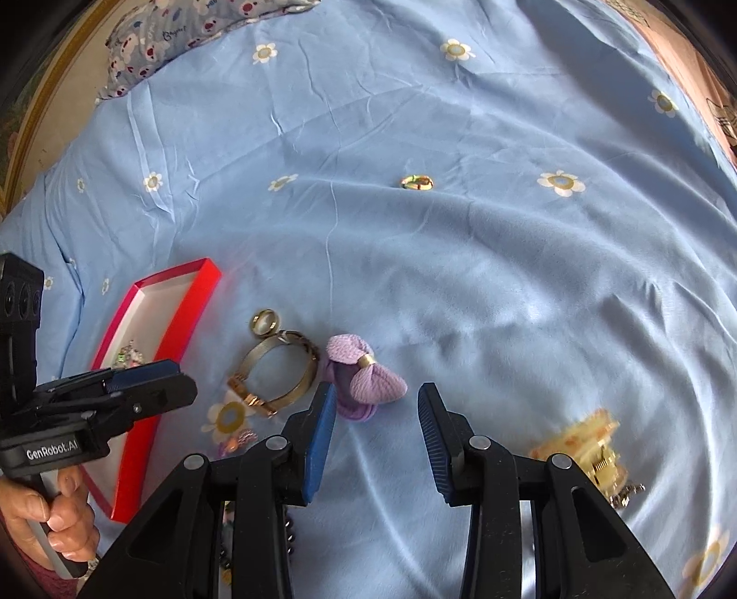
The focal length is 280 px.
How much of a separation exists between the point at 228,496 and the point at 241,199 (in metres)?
0.407

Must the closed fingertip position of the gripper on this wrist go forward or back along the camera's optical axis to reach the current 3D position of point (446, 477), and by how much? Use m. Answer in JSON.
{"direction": "back", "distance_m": 0.059}

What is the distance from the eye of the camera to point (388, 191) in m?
0.228

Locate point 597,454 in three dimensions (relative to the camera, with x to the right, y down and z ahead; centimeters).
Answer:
(8.2, 5.1, 7.1)

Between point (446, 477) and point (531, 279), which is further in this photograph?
point (531, 279)

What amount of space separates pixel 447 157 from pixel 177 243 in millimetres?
437

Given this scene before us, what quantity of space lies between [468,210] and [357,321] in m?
0.109

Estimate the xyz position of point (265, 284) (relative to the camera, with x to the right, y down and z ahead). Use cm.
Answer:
(-9.5, -2.7, 23.2)

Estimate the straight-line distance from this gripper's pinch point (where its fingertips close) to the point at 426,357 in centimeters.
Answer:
3.5

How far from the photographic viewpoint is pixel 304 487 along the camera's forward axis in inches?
2.56

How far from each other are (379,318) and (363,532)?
0.392 feet

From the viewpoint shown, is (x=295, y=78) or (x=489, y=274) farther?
(x=295, y=78)

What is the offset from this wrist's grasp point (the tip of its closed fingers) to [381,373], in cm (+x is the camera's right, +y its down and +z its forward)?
(0.2, -0.8, 0.9)

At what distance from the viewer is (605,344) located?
11.2cm

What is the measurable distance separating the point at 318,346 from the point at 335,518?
0.103 metres

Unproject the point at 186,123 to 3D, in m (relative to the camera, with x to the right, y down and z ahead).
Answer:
(-0.361, -0.369, 0.358)

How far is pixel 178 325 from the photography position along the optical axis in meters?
0.221

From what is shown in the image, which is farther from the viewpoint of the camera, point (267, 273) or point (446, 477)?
point (267, 273)

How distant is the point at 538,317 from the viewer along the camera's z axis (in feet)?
0.449

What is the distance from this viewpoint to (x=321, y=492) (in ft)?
0.388

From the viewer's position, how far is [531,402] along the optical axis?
0.113 meters

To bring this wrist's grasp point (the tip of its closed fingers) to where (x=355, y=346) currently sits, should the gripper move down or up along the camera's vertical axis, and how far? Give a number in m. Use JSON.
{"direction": "up", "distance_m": 0.020}

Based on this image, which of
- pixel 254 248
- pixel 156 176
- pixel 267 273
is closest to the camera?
pixel 267 273

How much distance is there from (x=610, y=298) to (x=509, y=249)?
0.072m

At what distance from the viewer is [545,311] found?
5.39 inches

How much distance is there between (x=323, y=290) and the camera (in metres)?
0.202

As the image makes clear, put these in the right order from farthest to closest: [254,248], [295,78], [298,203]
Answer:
[295,78]
[298,203]
[254,248]
